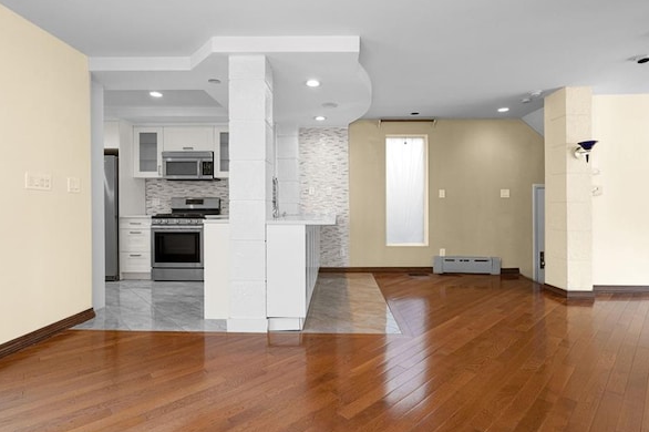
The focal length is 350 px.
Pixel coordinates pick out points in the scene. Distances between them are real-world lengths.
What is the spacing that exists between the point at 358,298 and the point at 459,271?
2.28 metres

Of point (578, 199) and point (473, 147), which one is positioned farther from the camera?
point (473, 147)

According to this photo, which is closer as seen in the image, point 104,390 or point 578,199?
point 104,390

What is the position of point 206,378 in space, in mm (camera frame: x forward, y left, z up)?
(2115, 698, -965)

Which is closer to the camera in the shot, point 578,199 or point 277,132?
point 578,199

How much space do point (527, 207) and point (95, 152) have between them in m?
5.86

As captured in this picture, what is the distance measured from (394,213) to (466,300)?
220cm

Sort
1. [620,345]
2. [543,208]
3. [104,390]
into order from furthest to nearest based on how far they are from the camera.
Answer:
1. [543,208]
2. [620,345]
3. [104,390]

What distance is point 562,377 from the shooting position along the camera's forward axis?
207cm

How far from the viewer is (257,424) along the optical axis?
1.65m

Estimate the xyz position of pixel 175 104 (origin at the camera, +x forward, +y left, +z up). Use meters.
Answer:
(4.74, 1.96, 1.46)

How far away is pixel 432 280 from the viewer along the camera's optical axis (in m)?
5.05

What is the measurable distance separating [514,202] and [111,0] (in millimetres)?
5591

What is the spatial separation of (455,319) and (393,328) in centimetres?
66

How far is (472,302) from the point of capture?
381cm

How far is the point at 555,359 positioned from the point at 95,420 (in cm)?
269

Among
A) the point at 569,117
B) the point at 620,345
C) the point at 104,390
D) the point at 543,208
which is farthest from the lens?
the point at 543,208

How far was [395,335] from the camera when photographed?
282cm

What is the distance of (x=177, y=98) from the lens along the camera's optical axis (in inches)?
174

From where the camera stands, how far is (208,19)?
2.62 m

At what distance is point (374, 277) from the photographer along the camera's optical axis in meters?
5.35

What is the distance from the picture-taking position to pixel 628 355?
94.6 inches

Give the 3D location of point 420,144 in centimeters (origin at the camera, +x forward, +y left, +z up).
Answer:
(581, -158, 117)
